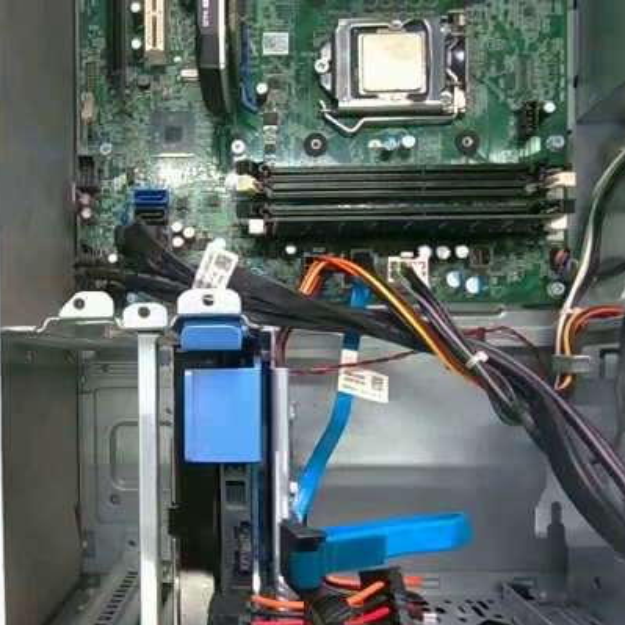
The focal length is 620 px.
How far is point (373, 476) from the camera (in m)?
0.332
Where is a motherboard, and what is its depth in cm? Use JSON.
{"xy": [389, 133], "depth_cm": 30.9}
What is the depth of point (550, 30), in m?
0.307
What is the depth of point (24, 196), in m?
0.232
